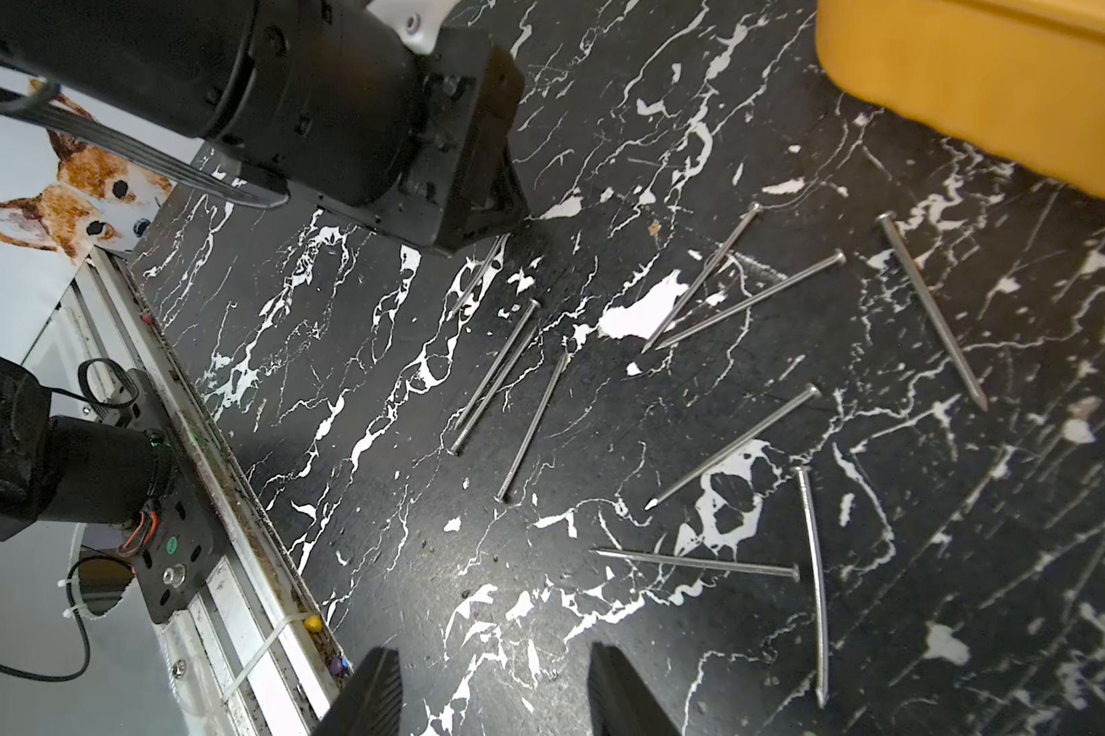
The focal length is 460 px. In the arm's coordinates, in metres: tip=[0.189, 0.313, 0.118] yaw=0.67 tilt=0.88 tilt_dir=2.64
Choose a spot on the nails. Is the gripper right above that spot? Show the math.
Nails: at (733, 447)
Spot straight below the gripper: (608, 624)
Offset right in the image ≈ 0.054 m
Offset up in the image ≈ 0.062 m
Image right, in the arm's axes = (cos(yaw), sin(yaw)) = (cos(0.67), sin(0.67)) = (0.784, 0.621)
Image up, in the arm's axes = (-sin(yaw), cos(yaw)) = (-0.621, 0.784)
Move = offset right × image right + offset up × image up = 0.054 × (0.784, 0.621) + 0.062 × (-0.621, 0.784) = (0.004, 0.082) m
Goal = tip + move = (0.189, 0.313) + (0.004, 0.082) = (0.193, 0.395) m
Distance to move = √(0.004² + 0.082²) = 0.082 m
Lined up (within 0.02 m)? 0.082 ≥ 0.02, so no
